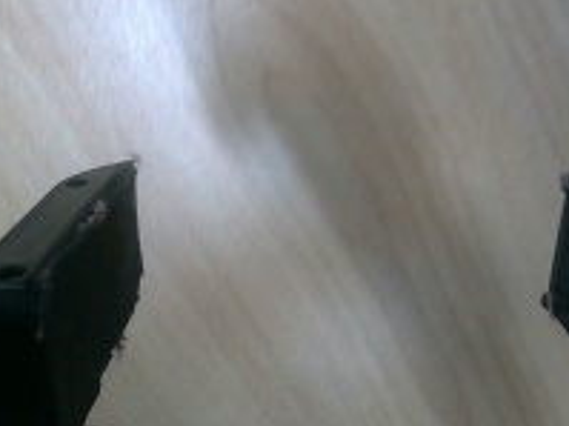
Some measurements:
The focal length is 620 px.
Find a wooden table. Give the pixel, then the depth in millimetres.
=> 295,50, 130 mm
